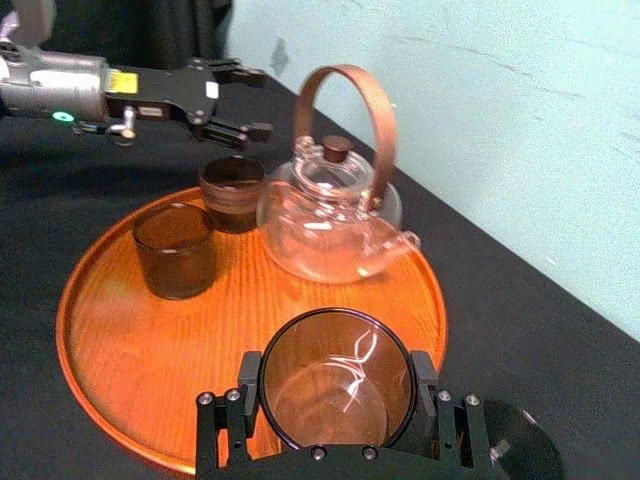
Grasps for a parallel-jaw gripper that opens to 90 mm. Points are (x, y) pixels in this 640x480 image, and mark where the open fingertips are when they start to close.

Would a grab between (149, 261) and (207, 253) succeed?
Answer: No

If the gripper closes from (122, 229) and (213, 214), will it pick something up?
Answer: No

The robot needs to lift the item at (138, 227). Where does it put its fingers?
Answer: [[125, 260], [226, 244]]

